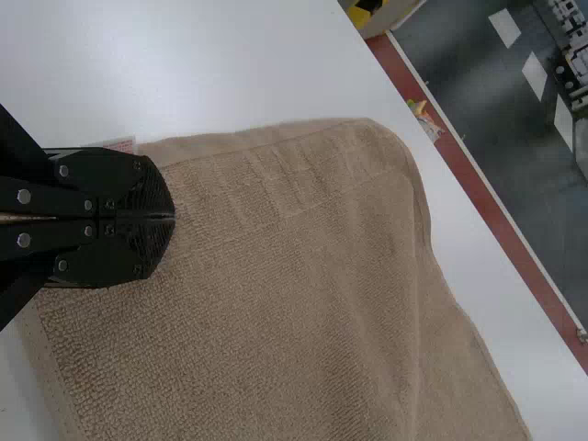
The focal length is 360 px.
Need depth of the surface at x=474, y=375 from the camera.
33.6 centimeters
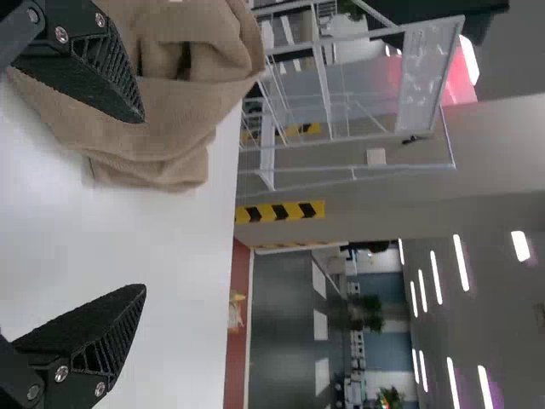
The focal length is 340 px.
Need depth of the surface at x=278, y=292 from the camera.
403.0 centimeters
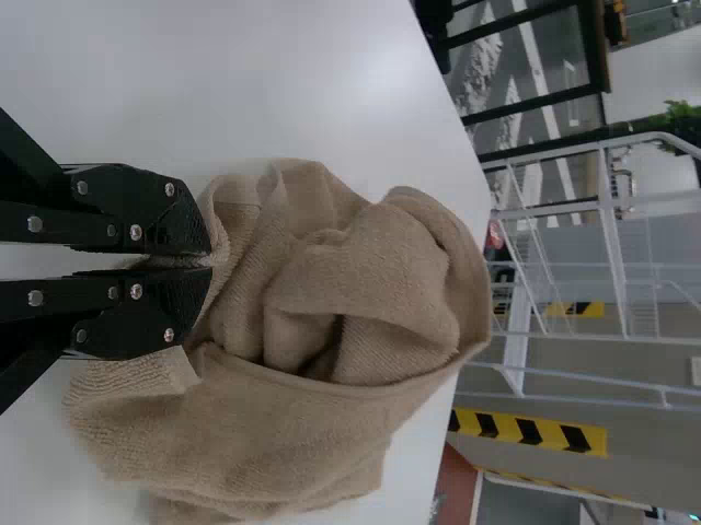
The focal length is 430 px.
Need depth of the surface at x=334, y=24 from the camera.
40.2 centimeters
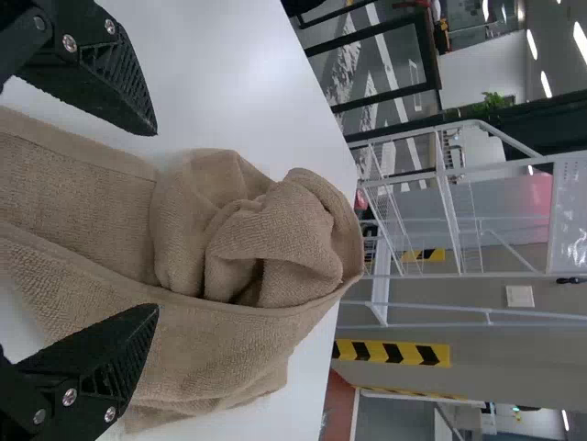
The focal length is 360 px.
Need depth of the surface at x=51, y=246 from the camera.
22.0 centimeters
